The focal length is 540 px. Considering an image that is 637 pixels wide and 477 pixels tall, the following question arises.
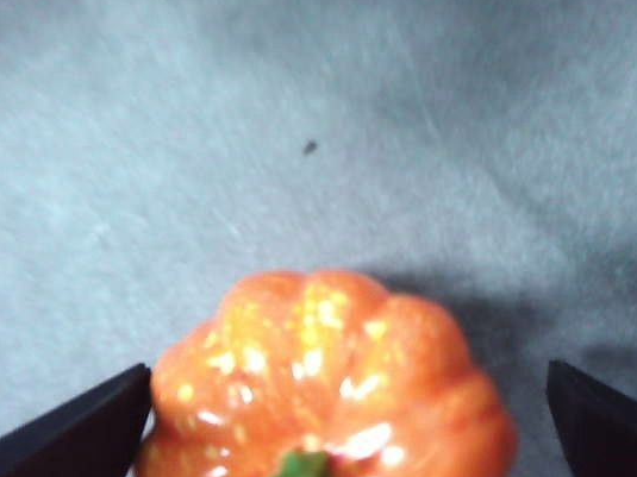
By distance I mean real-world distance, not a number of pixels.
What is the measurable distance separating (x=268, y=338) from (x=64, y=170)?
0.113m

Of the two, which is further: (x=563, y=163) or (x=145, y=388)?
(x=563, y=163)

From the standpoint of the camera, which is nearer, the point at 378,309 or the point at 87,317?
the point at 378,309

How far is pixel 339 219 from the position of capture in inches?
6.37

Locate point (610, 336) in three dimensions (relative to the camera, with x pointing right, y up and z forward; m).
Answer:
(0.080, -0.027, 0.143)

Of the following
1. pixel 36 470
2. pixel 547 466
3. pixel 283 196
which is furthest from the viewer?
pixel 283 196

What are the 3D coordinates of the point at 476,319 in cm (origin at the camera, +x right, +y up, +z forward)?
(4.5, -2.3, 14.9)

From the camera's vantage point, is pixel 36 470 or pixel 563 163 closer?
pixel 36 470

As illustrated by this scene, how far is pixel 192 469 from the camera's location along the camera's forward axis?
0.331 feet

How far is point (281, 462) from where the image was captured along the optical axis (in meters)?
0.098

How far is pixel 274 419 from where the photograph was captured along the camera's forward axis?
9.9 cm

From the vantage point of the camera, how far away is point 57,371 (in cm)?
16.9

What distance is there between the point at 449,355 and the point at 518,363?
0.054m

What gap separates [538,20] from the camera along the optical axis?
0.161 metres

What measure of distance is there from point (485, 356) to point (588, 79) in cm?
8.7

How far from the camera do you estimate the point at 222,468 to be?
10.0cm

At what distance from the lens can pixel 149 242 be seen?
0.561 feet

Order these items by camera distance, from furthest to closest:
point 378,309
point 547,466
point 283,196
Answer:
point 283,196, point 547,466, point 378,309

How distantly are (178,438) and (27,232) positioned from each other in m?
0.108

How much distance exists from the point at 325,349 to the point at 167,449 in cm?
3.6

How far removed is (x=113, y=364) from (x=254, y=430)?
0.084 meters

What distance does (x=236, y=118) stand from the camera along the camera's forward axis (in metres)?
0.173

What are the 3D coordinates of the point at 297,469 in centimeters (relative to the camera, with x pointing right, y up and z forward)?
(-0.4, -4.1, 9.5)
